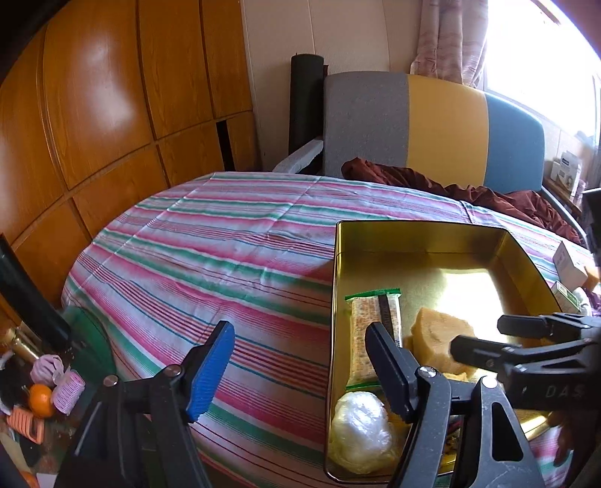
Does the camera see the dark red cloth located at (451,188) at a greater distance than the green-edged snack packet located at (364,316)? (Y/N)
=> Y
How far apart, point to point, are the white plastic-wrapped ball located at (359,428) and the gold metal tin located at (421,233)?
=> 25.2 cm
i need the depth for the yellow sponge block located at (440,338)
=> 15.7 cm
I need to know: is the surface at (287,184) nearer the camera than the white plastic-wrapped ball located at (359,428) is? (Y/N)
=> N
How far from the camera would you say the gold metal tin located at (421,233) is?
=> 27.7 cm
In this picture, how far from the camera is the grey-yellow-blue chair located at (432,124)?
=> 70.5 cm
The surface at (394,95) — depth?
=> 71.4 cm
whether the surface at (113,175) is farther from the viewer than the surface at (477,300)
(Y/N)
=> Y
